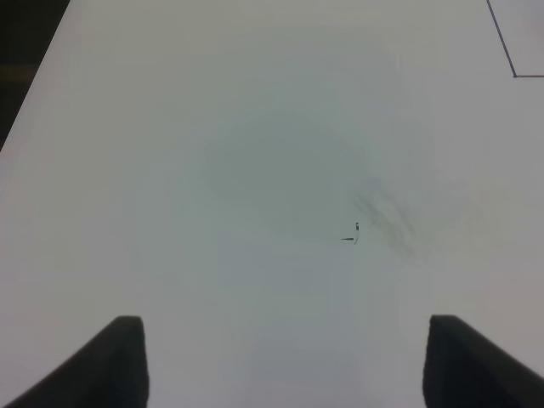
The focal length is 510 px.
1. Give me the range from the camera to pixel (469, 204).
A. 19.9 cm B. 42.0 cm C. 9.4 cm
B
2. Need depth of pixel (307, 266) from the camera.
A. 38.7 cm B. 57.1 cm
A
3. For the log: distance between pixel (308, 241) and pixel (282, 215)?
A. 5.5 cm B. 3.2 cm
B
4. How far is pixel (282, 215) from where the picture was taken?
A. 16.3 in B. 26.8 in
A
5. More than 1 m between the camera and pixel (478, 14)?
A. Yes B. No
B
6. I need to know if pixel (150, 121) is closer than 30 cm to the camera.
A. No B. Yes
A
